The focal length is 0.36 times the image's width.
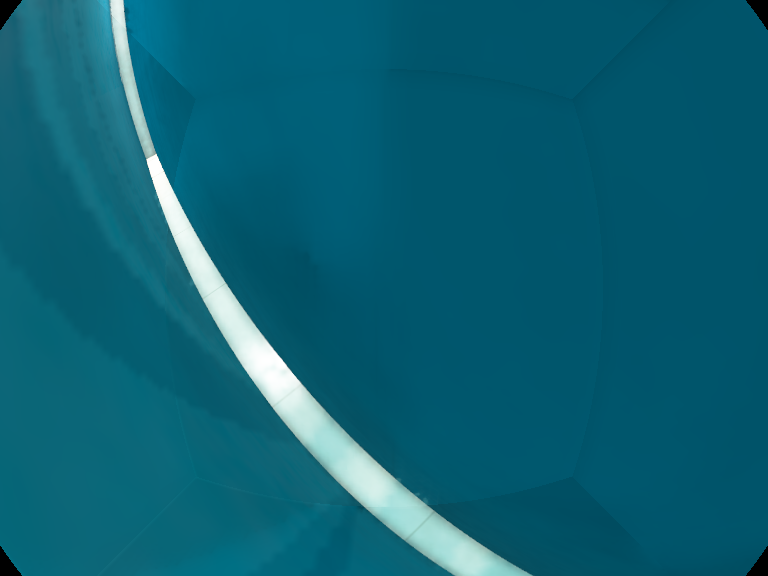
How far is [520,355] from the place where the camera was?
7.9 centimetres

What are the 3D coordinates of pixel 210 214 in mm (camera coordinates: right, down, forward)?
(-305, -129, 413)

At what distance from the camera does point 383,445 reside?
397mm

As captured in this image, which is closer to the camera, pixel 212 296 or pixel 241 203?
pixel 241 203

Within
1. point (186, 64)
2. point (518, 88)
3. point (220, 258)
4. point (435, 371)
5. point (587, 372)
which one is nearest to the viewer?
point (518, 88)

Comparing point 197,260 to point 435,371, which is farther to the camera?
point 197,260

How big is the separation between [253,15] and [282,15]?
0.091 feet

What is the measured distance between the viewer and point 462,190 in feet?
0.209

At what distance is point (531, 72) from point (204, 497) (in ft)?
0.627

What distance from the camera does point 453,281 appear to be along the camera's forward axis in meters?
0.084

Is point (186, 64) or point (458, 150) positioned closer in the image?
point (458, 150)

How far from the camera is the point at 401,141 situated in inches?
2.66

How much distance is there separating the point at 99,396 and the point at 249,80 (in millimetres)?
159

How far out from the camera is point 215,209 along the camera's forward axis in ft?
1.128

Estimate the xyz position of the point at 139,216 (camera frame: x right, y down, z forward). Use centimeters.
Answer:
(-48.8, -14.3, 39.2)

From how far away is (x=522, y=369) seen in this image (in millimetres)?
82

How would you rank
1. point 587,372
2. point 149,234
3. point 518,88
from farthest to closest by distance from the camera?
point 149,234 → point 587,372 → point 518,88

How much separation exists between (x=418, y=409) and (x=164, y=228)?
4.102 feet

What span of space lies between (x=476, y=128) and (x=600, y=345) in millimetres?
60

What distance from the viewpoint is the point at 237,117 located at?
0.131 meters

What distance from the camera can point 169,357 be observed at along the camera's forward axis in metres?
0.192

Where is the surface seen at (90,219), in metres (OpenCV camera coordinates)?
(-0.240, -0.056, 0.131)
